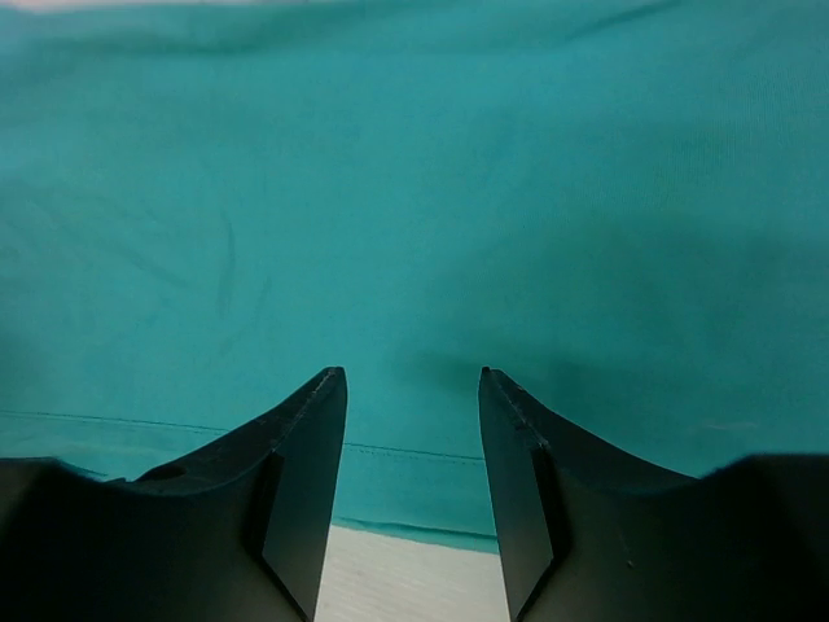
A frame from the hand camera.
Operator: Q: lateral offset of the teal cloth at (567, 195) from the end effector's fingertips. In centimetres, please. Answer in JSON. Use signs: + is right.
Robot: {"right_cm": 5.3}
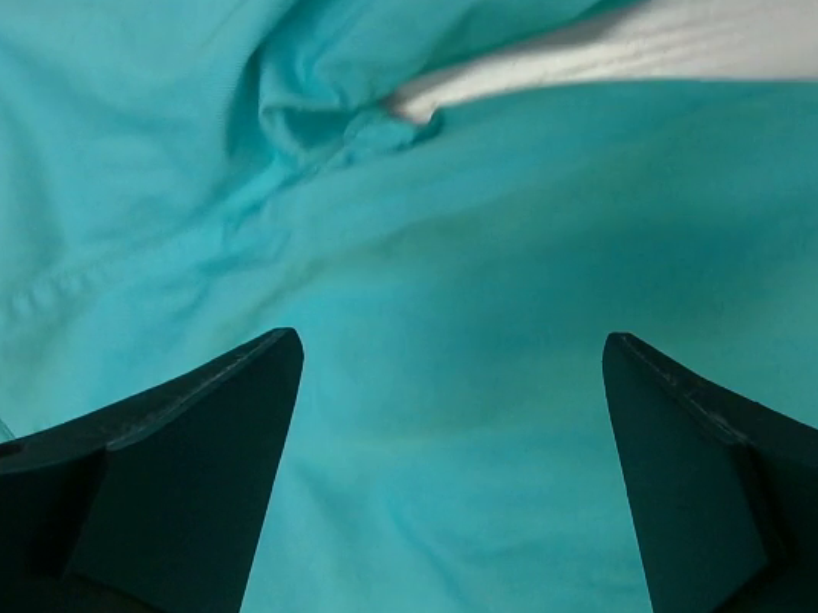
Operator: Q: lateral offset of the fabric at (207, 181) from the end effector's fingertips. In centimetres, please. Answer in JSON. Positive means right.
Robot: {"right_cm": -10.2}
